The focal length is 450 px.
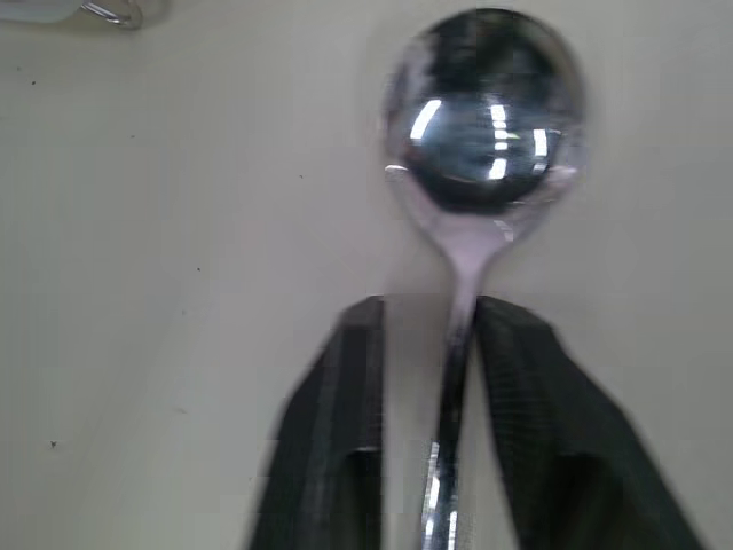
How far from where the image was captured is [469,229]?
9.7 centimetres

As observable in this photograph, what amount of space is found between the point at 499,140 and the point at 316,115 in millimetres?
49

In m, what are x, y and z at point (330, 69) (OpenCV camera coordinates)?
(-0.008, -0.054, 0.119)

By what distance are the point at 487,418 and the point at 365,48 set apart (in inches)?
3.79

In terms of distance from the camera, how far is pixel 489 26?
9.5 centimetres

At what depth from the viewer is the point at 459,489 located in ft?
0.303

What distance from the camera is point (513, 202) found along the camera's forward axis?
0.315 feet

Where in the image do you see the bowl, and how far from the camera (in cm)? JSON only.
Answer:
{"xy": [488, 103], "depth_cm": 9.4}

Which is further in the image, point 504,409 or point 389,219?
point 389,219

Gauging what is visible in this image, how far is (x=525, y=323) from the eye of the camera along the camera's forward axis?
80 millimetres

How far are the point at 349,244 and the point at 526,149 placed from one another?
46mm

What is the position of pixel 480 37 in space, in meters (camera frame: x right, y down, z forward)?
(0.025, -0.050, 0.095)

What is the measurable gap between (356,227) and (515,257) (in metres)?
0.039

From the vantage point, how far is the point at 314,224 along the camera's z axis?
0.115 meters

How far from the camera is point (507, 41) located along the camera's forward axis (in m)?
0.095

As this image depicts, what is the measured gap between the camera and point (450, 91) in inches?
3.78

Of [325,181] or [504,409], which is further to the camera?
[325,181]
